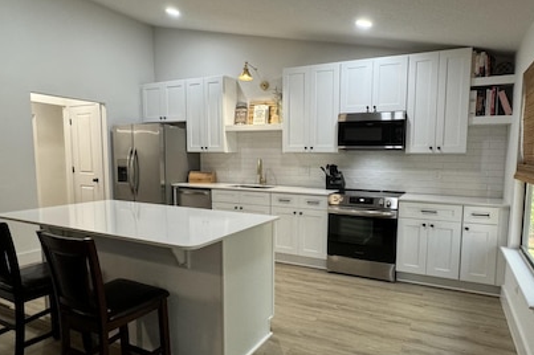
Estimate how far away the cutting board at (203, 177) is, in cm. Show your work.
Endpoints: (187, 176), (216, 177)
True size ≈ 42.6 cm
Size in the image = √((216 − 187)² + (177 − 176)²) = 29 px
Focal length ≈ 330 px
Depth = focal length × true size ÷ size in the image = 330 × 42.6 ÷ 29 = 484.8 cm
